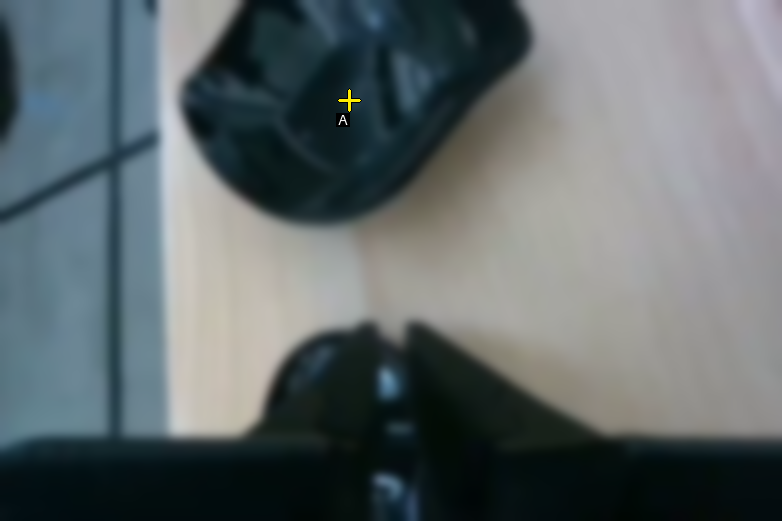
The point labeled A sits 2.8 inches from the gripper's fingertips.
